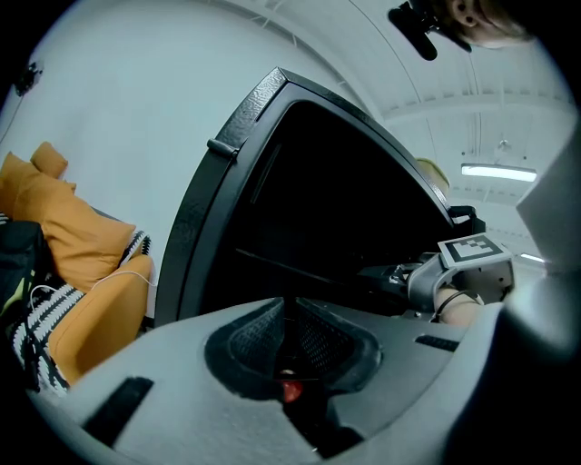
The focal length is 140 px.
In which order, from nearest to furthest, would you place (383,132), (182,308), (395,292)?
(182,308) → (383,132) → (395,292)

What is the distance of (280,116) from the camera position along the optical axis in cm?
8.2

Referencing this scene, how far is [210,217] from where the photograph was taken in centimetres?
7.3

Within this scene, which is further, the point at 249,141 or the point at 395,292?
the point at 395,292

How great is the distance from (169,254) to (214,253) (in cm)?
3.1

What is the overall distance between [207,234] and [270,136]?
0.248ft

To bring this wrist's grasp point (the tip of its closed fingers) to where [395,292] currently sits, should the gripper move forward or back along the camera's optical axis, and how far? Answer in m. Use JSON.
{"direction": "forward", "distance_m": 0.025}

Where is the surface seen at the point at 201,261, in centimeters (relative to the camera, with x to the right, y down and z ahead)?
(-5.2, 1.7, 7.2)

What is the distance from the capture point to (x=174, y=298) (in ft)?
0.22

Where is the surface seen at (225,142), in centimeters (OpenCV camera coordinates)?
(-4.1, -5.7, 7.3)

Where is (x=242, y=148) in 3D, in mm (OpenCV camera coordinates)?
(-30, -53, 76)

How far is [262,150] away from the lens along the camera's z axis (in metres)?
0.08

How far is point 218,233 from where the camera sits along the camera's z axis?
0.07 meters

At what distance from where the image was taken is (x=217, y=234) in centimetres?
7.4

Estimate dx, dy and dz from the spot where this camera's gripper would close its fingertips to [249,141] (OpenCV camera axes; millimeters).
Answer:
(-35, -112, -33)

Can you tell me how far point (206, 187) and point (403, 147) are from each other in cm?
19.1

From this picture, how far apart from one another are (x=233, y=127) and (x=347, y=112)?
9.8 centimetres

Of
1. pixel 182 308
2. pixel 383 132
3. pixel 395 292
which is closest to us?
pixel 182 308

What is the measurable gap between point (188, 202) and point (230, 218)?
0.091 feet

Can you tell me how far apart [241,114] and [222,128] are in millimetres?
16

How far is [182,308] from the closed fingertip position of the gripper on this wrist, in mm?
89

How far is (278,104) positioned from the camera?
0.264 ft

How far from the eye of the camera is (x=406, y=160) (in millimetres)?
112

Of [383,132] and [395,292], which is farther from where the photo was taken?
[395,292]

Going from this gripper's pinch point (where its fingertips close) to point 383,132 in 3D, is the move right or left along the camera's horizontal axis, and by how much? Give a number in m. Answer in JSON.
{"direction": "right", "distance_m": 0.086}

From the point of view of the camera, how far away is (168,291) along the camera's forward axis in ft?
0.22
